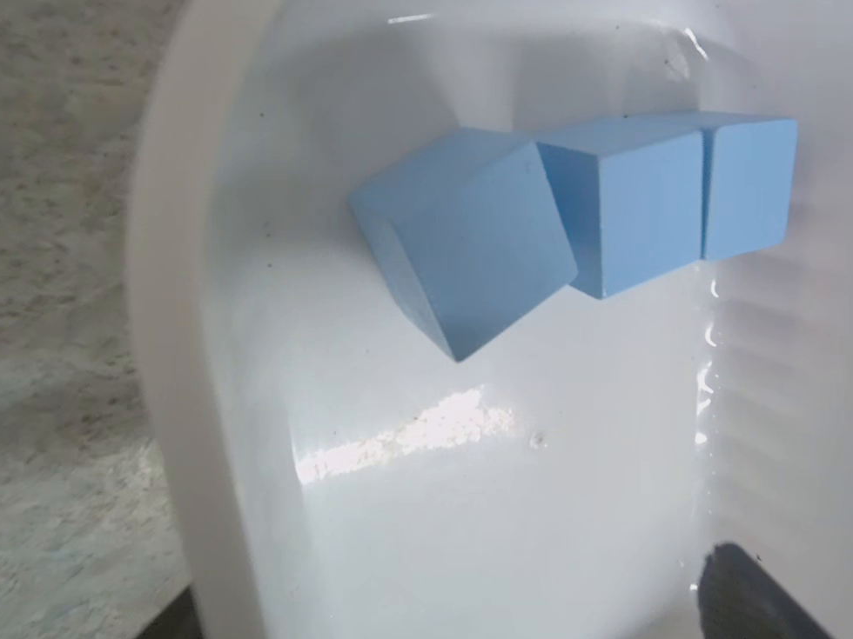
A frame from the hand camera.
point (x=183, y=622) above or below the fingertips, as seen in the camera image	below
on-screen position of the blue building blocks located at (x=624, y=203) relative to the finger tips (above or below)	above
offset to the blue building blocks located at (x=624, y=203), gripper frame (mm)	26 right, 44 up, 37 forward
